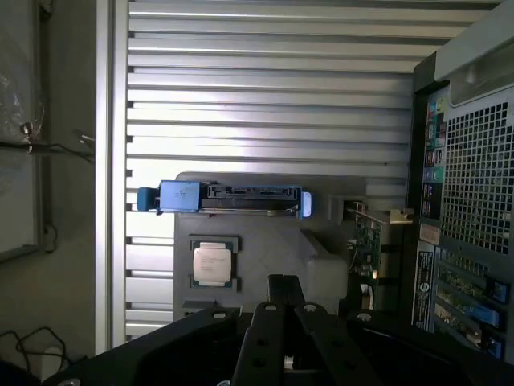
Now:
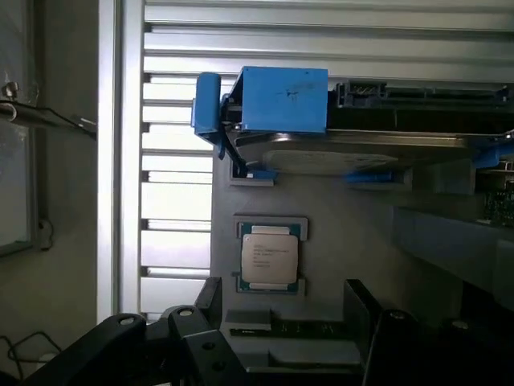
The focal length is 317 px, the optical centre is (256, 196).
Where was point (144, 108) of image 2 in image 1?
[128, 159]
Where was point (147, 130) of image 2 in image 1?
[130, 175]
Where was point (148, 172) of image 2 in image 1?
[131, 204]
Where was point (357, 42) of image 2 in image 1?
[275, 114]
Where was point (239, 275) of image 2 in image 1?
[192, 276]
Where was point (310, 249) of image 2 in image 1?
[242, 258]
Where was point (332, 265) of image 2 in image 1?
[257, 269]
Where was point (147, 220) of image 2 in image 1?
[130, 238]
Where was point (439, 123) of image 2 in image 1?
[255, 205]
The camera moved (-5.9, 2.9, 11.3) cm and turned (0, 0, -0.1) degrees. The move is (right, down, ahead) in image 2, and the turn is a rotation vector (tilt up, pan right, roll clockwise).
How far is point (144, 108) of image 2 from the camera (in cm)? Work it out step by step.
Match in image 1: (128, 159)
Lens distortion: small
Corrected for the turn = (128, 159) rotated by (0, 0, 0.1) degrees = (128, 159)
Shift in y = 159 − 108 = 51 px
Pixels from centre = 159 − 196 = -37 px
Depth = (focal length × move down − pixels from centre × move ahead) / shift = (317 × 2.9 − (-37) × 11.3) / 51 = (919.3 − (-418.1)) / 51 = 1337.4 / 51 = 26.2 cm
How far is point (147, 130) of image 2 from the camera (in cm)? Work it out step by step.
Match in image 1: (130, 175)
Lens distortion: small
Corrected for the turn = (130, 175) rotated by (0, 0, 0.1) degrees = (130, 175)
Shift in y = 175 − 130 = 45 px
Pixels from centre = 175 − 196 = -21 px
Depth = (focal length × move down − pixels from centre × move ahead) / shift = (317 × 2.9 − (-21) × 11.3) / 45 = (919.3 − (-237.3)) / 45 = 1156.6 / 45 = 25.7 cm
